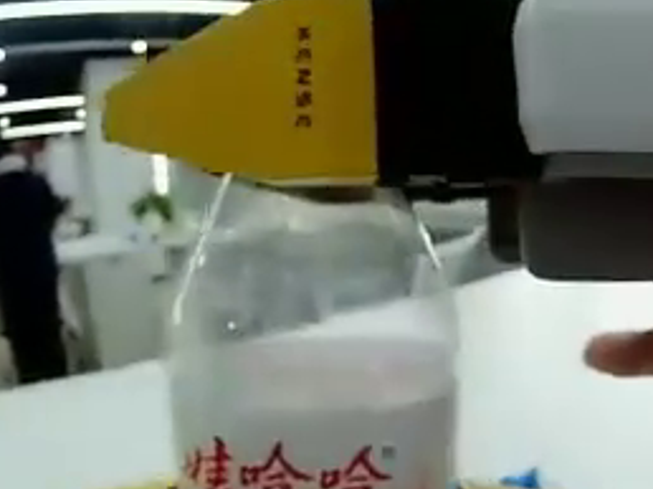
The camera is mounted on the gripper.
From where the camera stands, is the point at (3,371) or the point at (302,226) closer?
the point at (302,226)
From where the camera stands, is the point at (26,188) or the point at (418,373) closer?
the point at (418,373)
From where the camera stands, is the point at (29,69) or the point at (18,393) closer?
the point at (18,393)
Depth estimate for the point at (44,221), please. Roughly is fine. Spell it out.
two hundred forty-two centimetres
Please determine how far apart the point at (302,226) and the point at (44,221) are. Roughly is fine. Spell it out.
two hundred seventy-three centimetres
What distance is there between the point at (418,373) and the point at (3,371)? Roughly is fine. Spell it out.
three hundred eight centimetres
